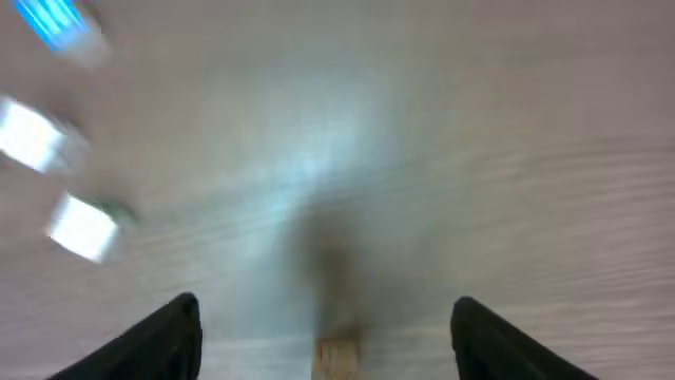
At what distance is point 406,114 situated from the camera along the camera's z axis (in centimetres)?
26.5

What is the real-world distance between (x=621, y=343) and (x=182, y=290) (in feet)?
1.11

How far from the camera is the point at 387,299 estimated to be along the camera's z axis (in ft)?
0.85

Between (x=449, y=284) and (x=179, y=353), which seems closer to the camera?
(x=179, y=353)

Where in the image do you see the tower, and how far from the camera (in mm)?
(338, 358), 233 mm

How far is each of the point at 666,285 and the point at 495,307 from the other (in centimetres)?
13.6

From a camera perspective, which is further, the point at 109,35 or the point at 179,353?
the point at 109,35

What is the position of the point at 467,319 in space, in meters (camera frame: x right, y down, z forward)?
(0.033, 0.033, 0.085)

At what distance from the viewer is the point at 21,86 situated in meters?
0.26

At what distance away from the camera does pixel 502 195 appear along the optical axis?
264 millimetres

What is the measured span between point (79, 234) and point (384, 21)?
0.27 metres

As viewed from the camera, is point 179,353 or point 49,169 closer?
point 179,353

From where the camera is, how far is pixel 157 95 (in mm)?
262

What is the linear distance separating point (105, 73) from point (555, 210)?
36.4cm

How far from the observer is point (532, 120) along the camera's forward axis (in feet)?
0.88

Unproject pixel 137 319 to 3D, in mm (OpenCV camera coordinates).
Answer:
(-148, 98, 255)

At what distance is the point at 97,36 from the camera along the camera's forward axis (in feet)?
0.82

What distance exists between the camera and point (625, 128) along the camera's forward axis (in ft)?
0.88
